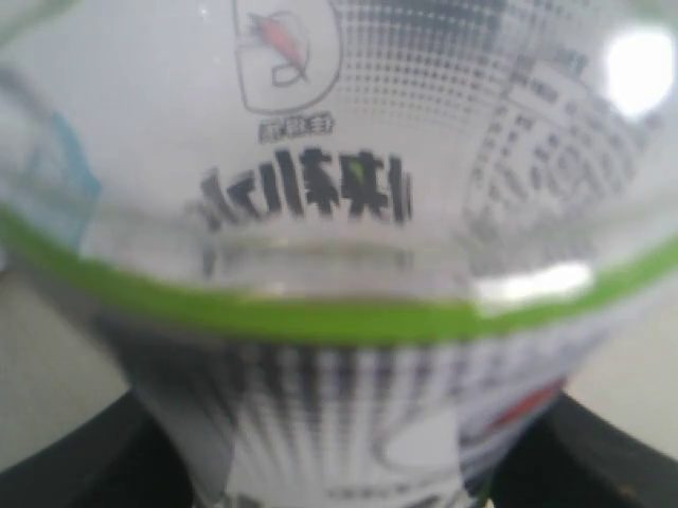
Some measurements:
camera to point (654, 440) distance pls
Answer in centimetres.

Somewhere near 20.5 cm.

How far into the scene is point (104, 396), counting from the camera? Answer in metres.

Approximately 0.168 m.

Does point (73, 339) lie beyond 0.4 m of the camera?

no

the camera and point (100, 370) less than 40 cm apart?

yes

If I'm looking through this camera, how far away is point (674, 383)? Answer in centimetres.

Approximately 22.5 cm.

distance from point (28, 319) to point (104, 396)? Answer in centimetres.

approx 4.0 cm

